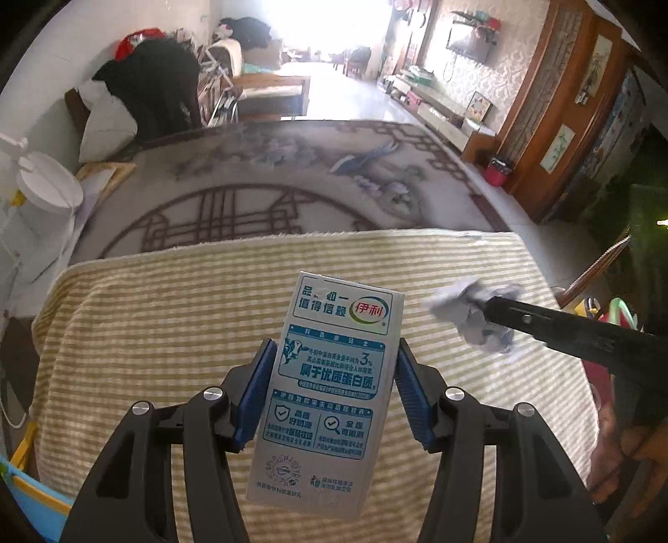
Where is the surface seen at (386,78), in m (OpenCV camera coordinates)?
(0.799, -3.081, 2.930)

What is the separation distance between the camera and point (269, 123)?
44.6cm

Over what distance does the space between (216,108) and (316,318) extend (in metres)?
1.389

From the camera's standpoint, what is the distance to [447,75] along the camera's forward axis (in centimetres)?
221.6

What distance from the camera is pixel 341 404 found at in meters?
0.096

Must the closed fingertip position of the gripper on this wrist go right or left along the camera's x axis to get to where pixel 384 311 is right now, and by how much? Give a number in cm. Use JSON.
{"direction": "right", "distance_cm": 2.3}

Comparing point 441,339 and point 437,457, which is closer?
point 437,457

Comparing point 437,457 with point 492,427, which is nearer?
point 492,427

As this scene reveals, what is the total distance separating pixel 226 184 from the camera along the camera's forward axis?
0.322 metres

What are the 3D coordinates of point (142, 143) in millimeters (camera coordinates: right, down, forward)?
(-417, -301, 383)

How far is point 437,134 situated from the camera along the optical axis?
2.330 m

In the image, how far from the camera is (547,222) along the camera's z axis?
5.964ft

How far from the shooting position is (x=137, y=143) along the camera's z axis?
38.5 cm

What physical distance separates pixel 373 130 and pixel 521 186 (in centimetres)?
222.2

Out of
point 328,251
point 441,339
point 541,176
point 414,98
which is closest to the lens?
point 441,339

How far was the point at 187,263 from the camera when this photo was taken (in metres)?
0.244

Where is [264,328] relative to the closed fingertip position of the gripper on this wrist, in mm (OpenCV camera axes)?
(-61, 6, 89)

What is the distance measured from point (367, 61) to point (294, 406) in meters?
5.109

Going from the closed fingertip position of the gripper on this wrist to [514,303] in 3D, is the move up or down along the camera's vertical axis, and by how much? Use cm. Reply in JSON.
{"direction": "up", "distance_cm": 2.1}

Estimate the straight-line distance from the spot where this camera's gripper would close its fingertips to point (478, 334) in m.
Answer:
0.119

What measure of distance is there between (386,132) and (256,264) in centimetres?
43.0

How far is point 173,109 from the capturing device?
1.519 feet

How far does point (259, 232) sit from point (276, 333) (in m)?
0.124

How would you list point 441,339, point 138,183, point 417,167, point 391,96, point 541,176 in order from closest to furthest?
point 441,339 < point 138,183 < point 417,167 < point 541,176 < point 391,96

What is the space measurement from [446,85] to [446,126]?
3.024ft

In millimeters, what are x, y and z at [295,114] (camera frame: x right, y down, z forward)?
(-287, -1244, 1607)

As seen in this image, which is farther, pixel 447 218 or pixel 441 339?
pixel 447 218
